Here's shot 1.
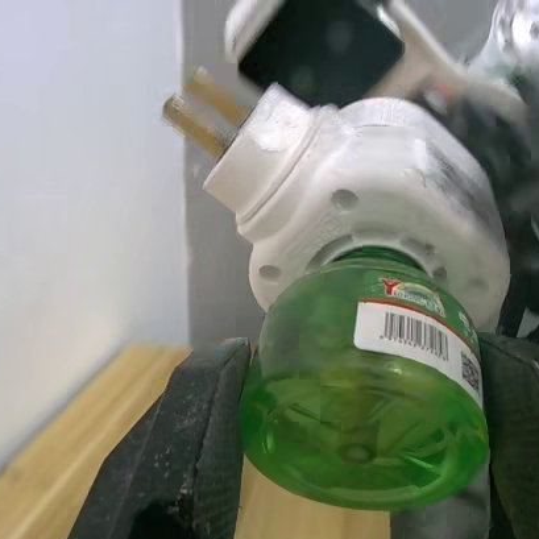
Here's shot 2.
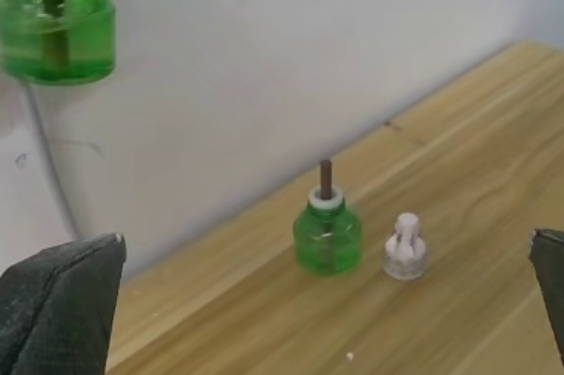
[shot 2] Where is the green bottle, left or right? left
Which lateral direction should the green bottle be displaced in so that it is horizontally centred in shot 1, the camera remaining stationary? left
